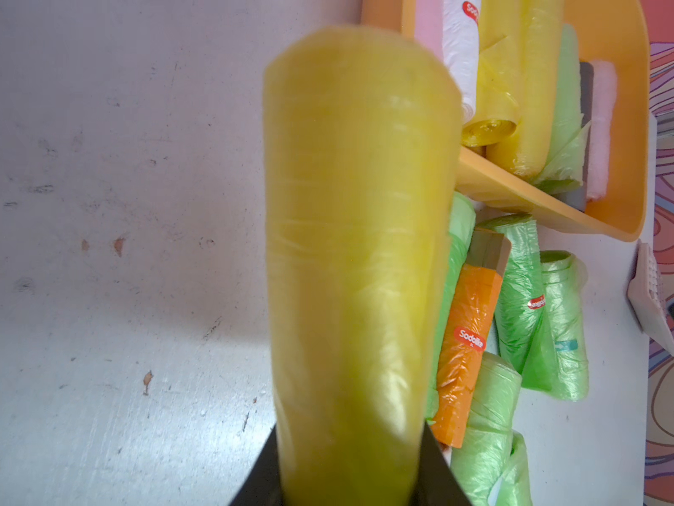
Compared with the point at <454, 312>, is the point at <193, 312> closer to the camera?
Yes.

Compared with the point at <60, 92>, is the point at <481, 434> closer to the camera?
No.

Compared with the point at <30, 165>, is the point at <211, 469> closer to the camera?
No.

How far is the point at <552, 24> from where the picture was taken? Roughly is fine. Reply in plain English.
Looks like 233 millimeters.

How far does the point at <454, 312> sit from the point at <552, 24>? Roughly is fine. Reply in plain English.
243 millimeters

